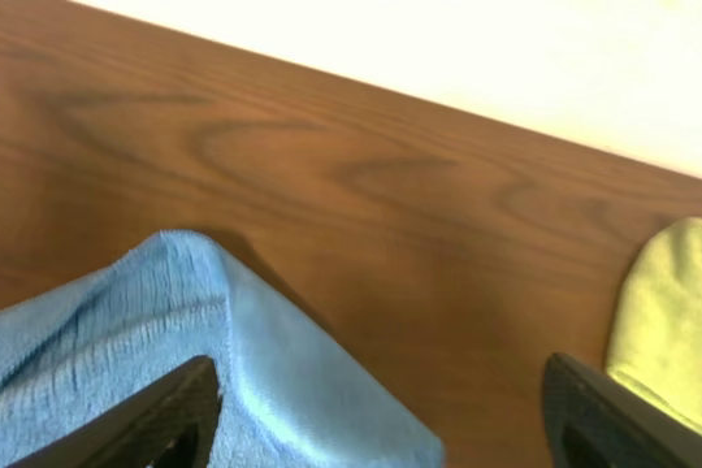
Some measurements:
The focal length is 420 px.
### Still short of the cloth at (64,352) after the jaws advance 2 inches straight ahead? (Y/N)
Y

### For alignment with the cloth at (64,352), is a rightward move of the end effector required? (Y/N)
N

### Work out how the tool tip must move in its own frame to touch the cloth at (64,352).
left: 5.9 inches, then down: 2.6 inches, then forward: 3.4 inches

